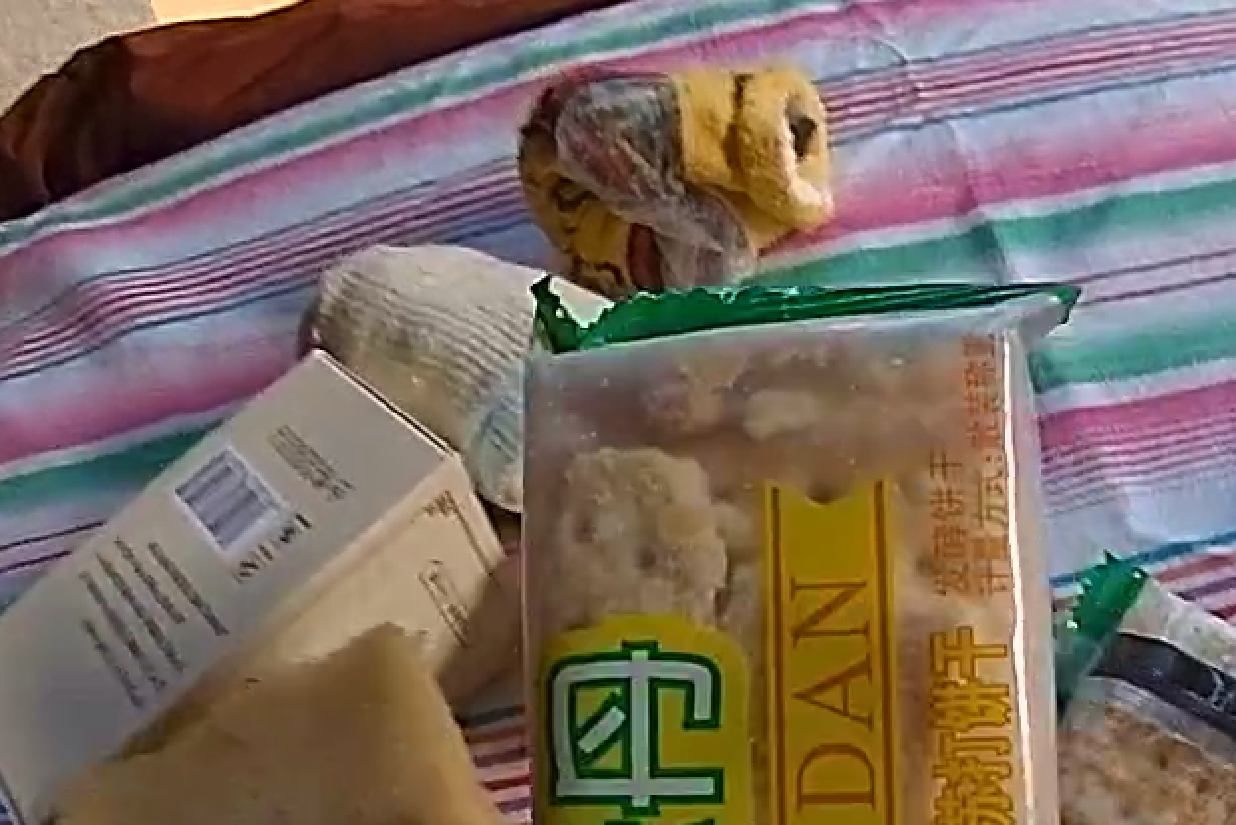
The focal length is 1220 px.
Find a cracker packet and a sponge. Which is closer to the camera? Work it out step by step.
Cracker packet: pixel (779, 541), depth: about 10.6 cm
Sponge: pixel (305, 820), depth: about 14.9 cm
Comparison: 10.6 < 14.9
Closer to the camera: cracker packet
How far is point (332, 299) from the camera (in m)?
0.231
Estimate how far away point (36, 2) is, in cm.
75.1
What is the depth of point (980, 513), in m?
0.104
